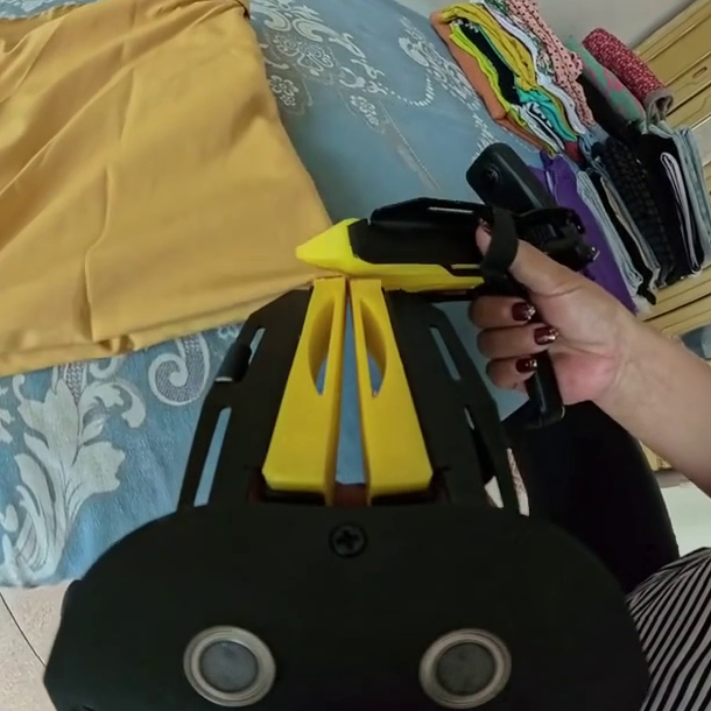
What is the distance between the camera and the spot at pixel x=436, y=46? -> 88.0 centimeters
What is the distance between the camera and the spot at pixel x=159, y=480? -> 25.2 centimeters
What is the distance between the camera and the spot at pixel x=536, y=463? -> 67.8 centimeters
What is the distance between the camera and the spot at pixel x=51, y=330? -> 21.8 centimeters
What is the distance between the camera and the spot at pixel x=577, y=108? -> 83.1 centimeters
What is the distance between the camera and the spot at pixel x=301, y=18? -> 51.3 centimeters
